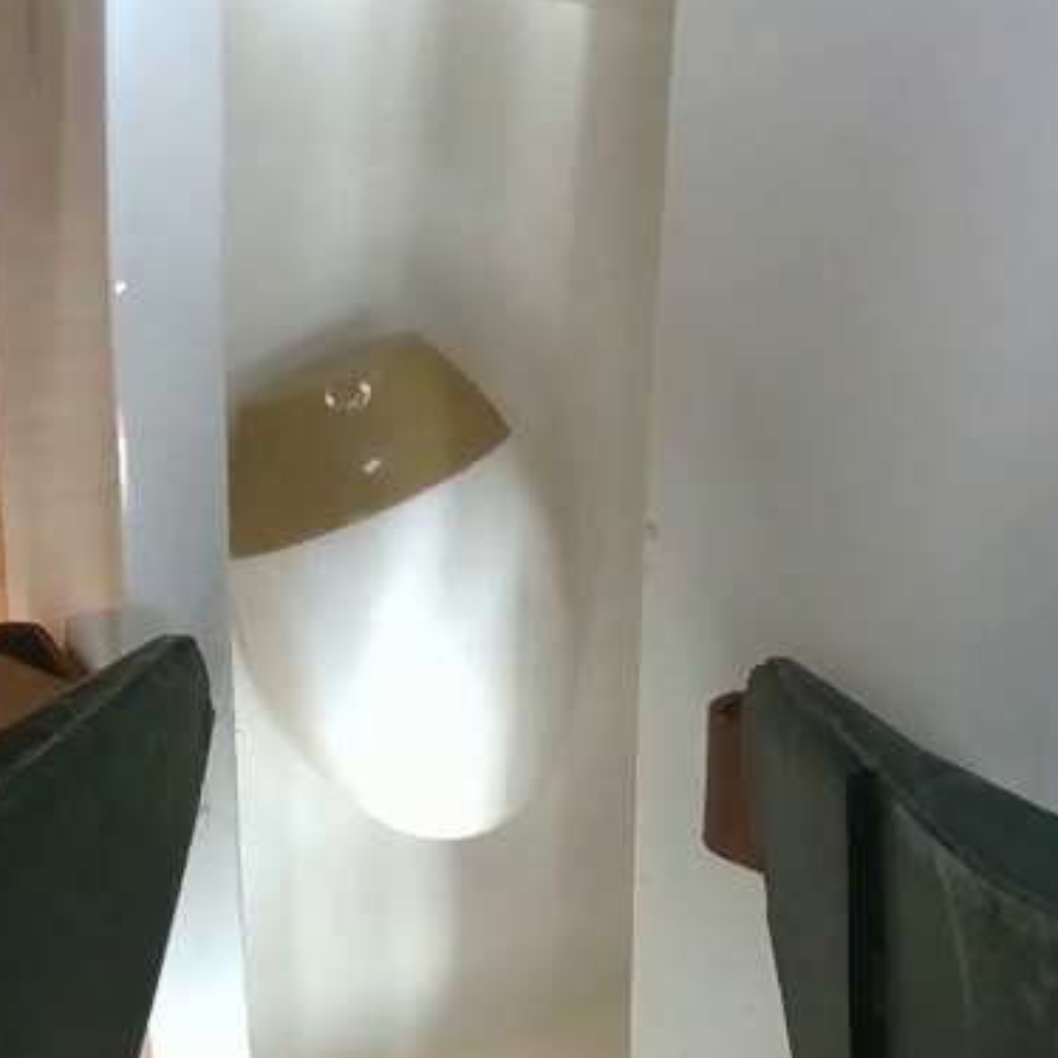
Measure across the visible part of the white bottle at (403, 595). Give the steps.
Actual size ~ 10.6 cm
Edge pixels: (403, 335), (403, 833)
Apparent size = 833 - 335 = 498 px
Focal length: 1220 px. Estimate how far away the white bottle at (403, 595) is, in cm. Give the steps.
Depth = focal length * actual size / apparent size = 1220 * 10.6 / 498 = 26.0 cm
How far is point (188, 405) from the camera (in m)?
0.14
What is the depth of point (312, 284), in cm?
22.6
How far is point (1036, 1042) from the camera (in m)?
0.06
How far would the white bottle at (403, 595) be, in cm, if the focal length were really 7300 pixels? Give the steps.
Depth = focal length * actual size / apparent size = 7300 * 10.6 / 498 = 155.4 cm
